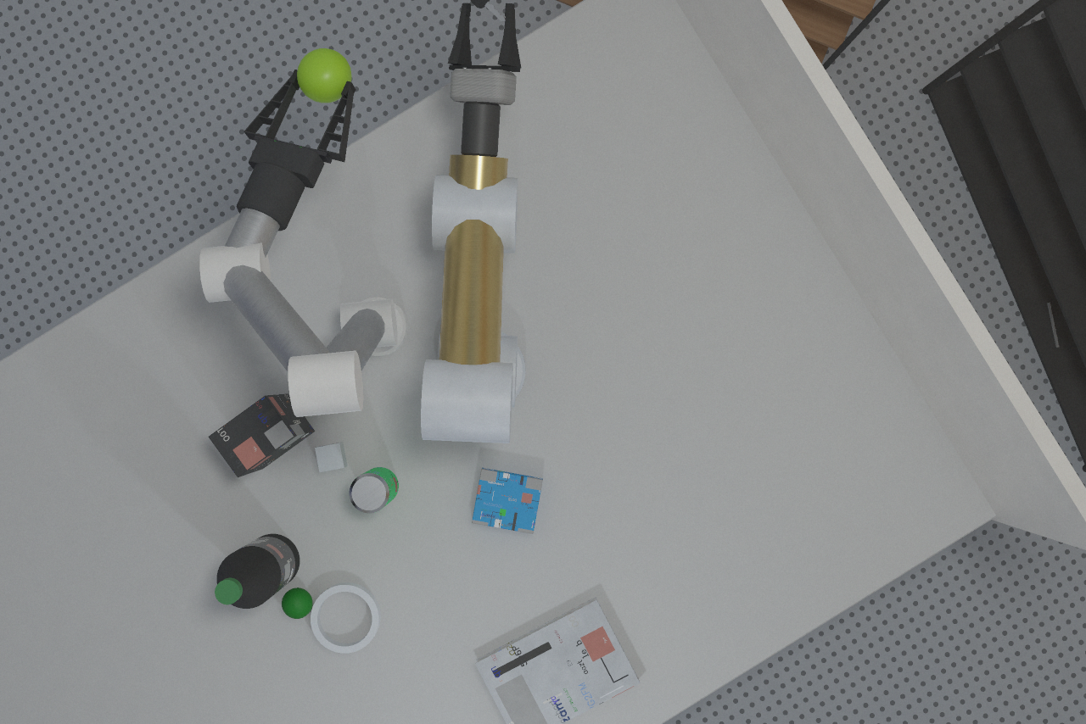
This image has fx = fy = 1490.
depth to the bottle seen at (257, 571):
6 feet
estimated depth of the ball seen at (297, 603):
7 feet
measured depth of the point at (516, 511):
7 feet
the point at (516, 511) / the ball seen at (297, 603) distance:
1 foot
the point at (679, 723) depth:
9 feet
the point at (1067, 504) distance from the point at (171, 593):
4 feet
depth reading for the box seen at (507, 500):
7 feet
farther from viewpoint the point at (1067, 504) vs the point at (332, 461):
the point at (332, 461)
